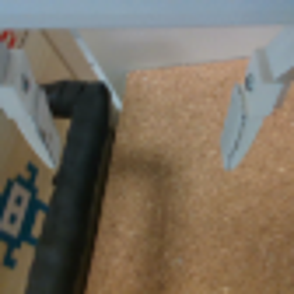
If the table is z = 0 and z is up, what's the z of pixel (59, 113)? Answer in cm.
Its height is 14.2 cm.

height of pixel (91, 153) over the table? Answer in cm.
It's 15.3 cm up.

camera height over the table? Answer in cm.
The camera is at 36.4 cm.

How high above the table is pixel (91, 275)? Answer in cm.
It's 0.0 cm up.

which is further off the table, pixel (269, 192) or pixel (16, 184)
It's pixel (16, 184).

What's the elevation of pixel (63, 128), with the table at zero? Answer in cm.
It's 8.8 cm up.

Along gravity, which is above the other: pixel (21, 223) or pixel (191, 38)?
Pixel (21, 223) is higher.

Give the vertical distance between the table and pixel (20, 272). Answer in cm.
It's 8.5 cm up.

